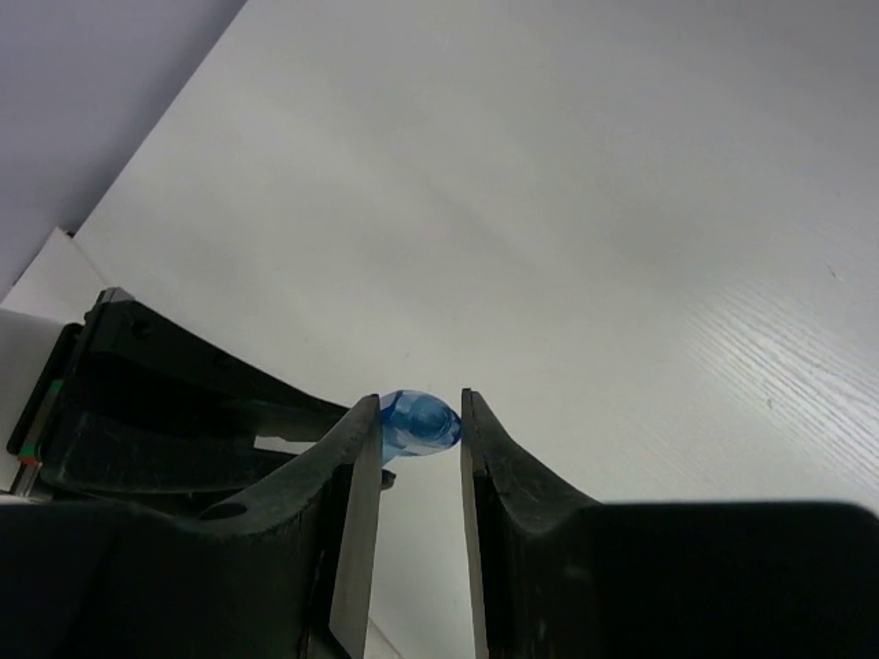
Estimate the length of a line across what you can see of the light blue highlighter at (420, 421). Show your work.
True size ≈ 1.7 cm
Edge pixels: (419, 392), (423, 453)
Size in the image = √((423 - 419)² + (453 - 392)²) = 61 px
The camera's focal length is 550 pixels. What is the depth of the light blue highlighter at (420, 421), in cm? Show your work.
Distance = focal length × true size / size in the image = 550 × 1.7 / 61 = 15.3 cm
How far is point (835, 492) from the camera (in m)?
0.372
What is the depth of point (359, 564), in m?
0.100
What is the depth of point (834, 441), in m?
0.376
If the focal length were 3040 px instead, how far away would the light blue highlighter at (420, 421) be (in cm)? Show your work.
Distance = focal length × true size / size in the image = 3040 × 1.7 / 61 = 84.7 cm
